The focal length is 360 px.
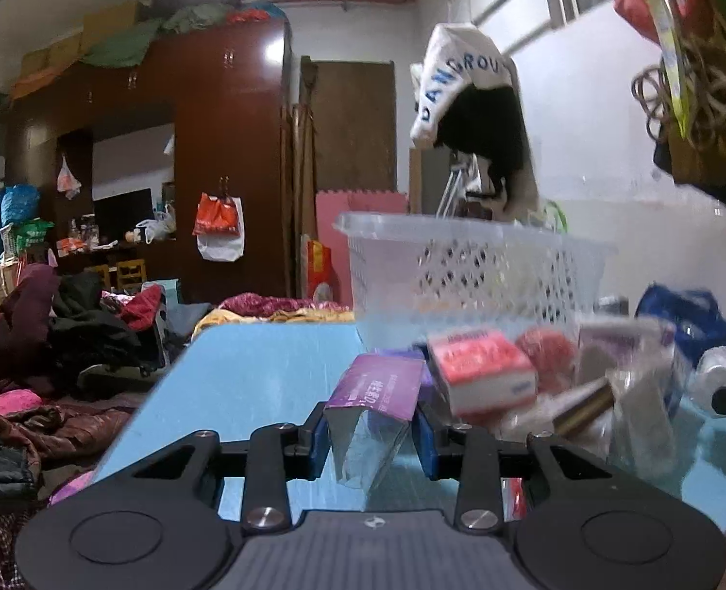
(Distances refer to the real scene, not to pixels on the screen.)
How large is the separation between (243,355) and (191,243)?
90.36 inches

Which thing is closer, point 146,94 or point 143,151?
point 146,94

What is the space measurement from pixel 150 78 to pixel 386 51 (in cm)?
191.0

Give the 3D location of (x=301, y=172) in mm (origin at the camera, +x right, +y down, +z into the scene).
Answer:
(-466, -931, 2614)

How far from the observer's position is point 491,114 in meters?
1.27

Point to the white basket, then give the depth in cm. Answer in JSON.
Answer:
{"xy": [468, 265], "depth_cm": 28.5}

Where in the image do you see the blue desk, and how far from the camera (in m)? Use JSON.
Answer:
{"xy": [255, 372], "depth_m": 0.298}

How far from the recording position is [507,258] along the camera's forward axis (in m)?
0.29

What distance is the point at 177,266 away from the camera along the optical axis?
232.8 cm

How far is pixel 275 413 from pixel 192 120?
2545 mm

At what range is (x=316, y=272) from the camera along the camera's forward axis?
8.640 feet

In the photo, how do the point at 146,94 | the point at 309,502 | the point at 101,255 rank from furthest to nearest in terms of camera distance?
the point at 101,255
the point at 146,94
the point at 309,502

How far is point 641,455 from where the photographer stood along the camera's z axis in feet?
0.47

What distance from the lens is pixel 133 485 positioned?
59 mm

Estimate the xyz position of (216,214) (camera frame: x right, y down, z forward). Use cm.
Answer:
(-96.5, -54.5, 223.0)

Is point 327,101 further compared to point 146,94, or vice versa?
point 327,101

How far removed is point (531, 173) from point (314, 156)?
1882mm

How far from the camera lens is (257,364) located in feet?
1.02

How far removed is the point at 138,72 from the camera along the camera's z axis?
192.6cm
